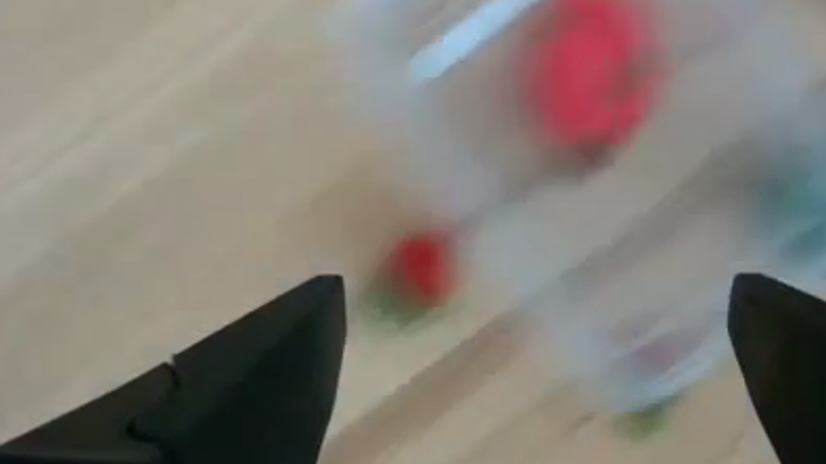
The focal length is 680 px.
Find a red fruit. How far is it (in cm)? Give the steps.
Position in the image: (423, 270)
Opposite edges: (415, 235), (429, 305)
Span in pixels = sqrt((429 - 415)**2 + (305 - 235)**2) = 71 px
Actual span ~ 3.3 cm
Distance from the camera = focal length * actual span / span in pixels = 680 * 3.3 / 71 = 31.6 cm
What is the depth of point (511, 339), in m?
0.312
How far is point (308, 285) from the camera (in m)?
0.101
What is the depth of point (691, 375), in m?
0.327
